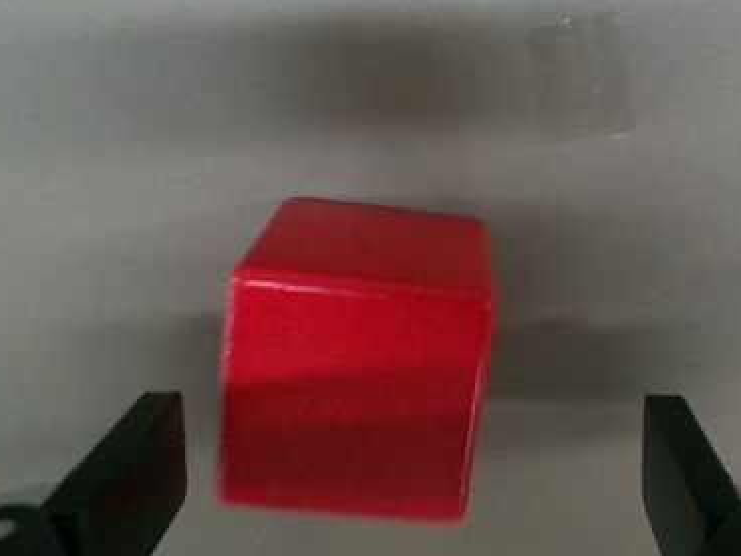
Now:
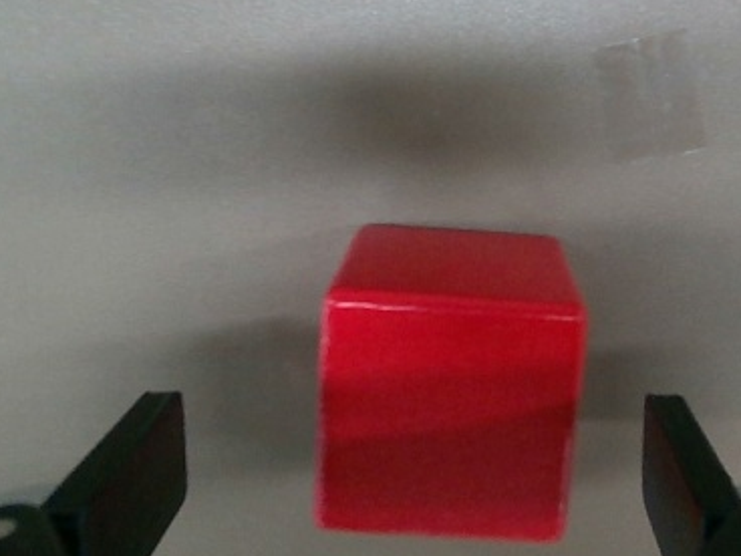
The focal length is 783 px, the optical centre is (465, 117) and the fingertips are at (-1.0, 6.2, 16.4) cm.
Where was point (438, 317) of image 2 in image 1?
[344, 299]
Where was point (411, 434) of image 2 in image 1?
[314, 414]
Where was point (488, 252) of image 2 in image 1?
[407, 232]
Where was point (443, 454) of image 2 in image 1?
[346, 435]
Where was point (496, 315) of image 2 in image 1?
[403, 299]
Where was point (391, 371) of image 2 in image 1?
[295, 352]
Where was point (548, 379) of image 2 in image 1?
[453, 364]
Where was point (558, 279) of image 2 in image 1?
[473, 262]
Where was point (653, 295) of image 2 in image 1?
[579, 278]
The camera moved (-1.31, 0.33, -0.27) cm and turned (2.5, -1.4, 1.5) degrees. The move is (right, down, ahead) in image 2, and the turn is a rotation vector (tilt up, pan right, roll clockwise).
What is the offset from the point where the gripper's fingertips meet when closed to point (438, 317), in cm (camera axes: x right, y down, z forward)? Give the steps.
Match in image 1: (344, 299)
Lens distortion: small
With the camera's turn undone = (344, 299) rotated by (-2.5, 1.4, -1.5) degrees = (368, 338)
Shift in x = 368 - 438 = -70 px
Pixels from centre = 368 - 465 = -97 px
Depth = (focal length * move right - pixels from centre * move ahead) / shift = (783 * (-1.31) - (-97) * (-0.27)) / (-70) = (-1025.73 - 26.19) / (-70) = -1051.92 / (-70) = 15.0 cm
Right of the camera = (x - centre x) * depth / focal length = (438 - 465) * 15.0 / 783 = -0.5 cm
Down from the camera = (y - centre y) * depth / focal length = (317 - 117) * 15.0 / 783 = 3.8 cm
From the fingertips = (right, down, depth) - fingertips = (-0.5, 3.8, 15.0) - (-1.0, 6.2, 16.4) = (0.5, -2.4, -1.4) cm
Would the fingertips close on that exact spot? no
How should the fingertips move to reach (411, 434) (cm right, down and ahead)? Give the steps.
Match in image 1: (314, 414)
Lens distortion: small
With the camera's turn undone = (314, 414) rotated by (-2.5, 1.4, -1.5) degrees = (340, 456)
Shift in x = 340 - 411 = -71 px
Pixels from centre = 340 - 465 = -125 px
Depth = (focal length * move right - pixels from centre * move ahead) / shift = (783 * (-1.31) - (-125) * (-0.27)) / (-71) = (-1025.73 - 33.75) / (-71) = -1059.48 / (-71) = 14.9 cm
Right of the camera = (x - centre x) * depth / focal length = (411 - 465) * 14.9 / 783 = -1.0 cm
Down from the camera = (y - centre y) * depth / focal length = (434 - 117) * 14.9 / 783 = 6.0 cm
From the fingertips = (right, down, depth) - fingertips = (-1.0, 6.0, 14.9) - (-1.0, 6.2, 16.4) = (0.0, -0.2, -1.5) cm
Would the fingertips close on that exact spot? yes
